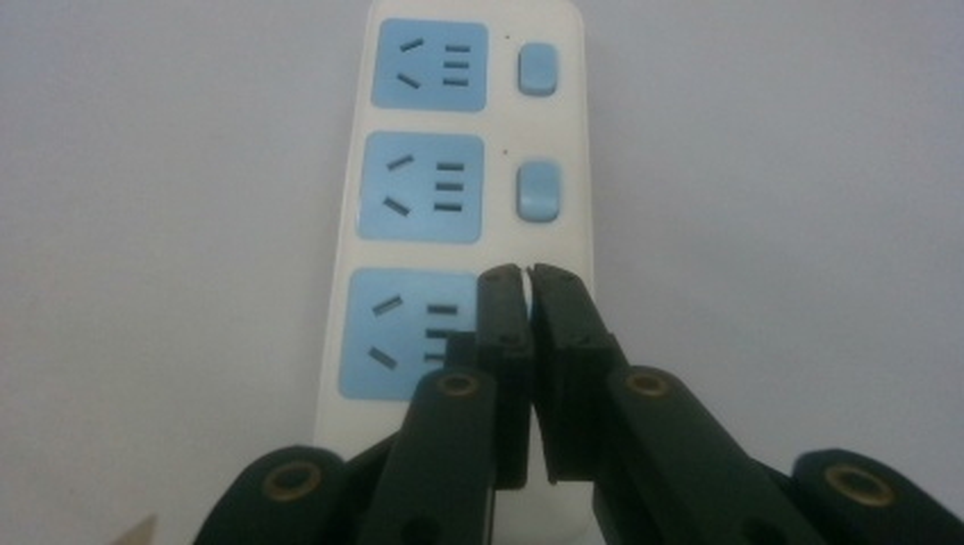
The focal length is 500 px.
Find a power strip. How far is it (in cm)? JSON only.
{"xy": [467, 173], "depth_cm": 14.2}
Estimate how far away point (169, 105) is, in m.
0.18
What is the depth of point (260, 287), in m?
0.16
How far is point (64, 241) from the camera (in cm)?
16.1
